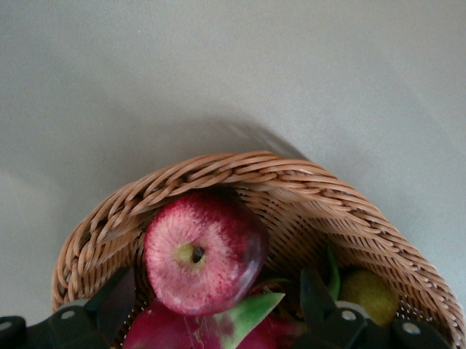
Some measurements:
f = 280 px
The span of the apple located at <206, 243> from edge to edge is 7 centimetres.
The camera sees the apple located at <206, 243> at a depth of 15 centimetres.
